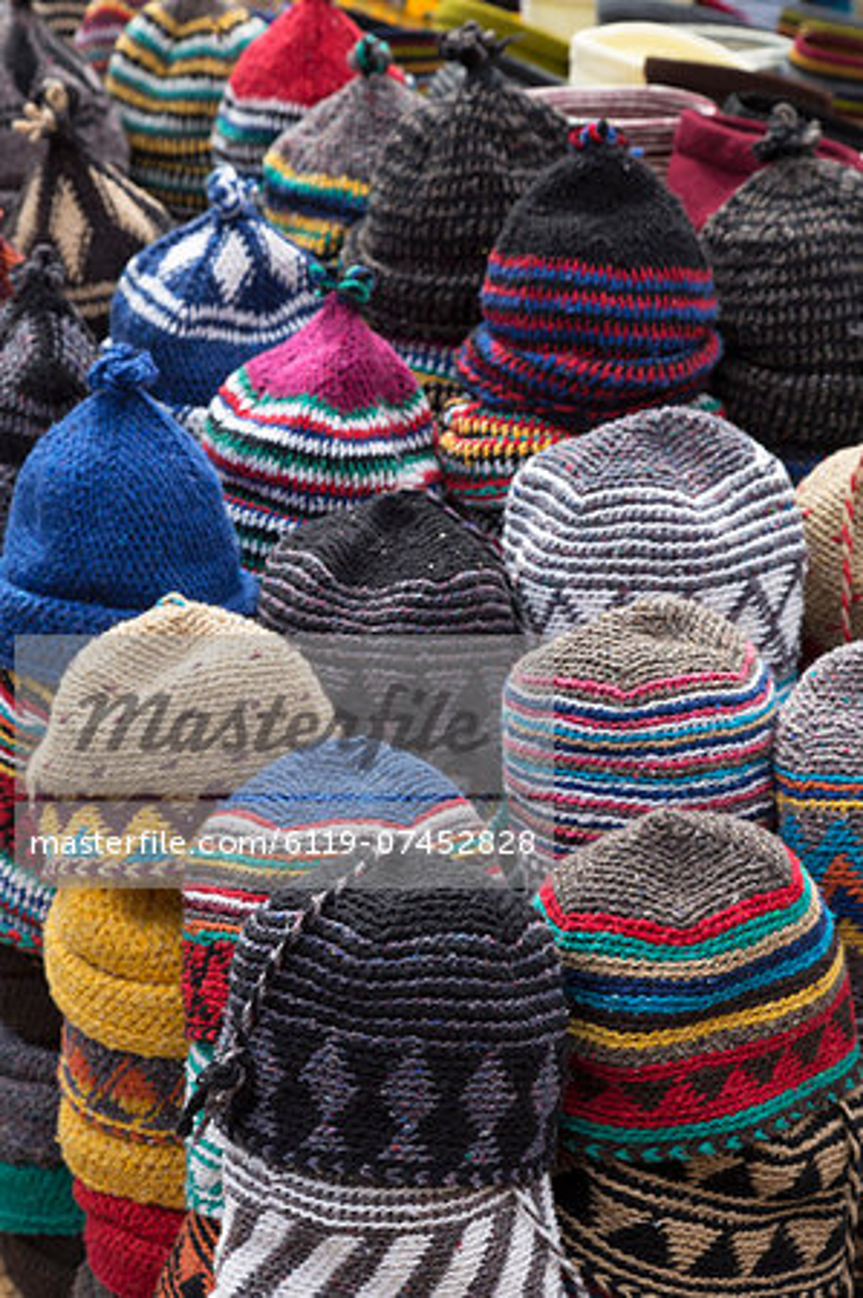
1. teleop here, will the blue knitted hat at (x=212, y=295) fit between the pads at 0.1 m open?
no
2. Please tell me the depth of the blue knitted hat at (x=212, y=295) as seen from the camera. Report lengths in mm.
approximately 2453 mm
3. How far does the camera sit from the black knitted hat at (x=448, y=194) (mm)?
approximately 2414 mm
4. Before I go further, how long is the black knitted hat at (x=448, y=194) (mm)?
approximately 284 mm
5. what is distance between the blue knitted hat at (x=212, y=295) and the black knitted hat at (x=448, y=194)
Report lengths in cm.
approximately 23.8 cm
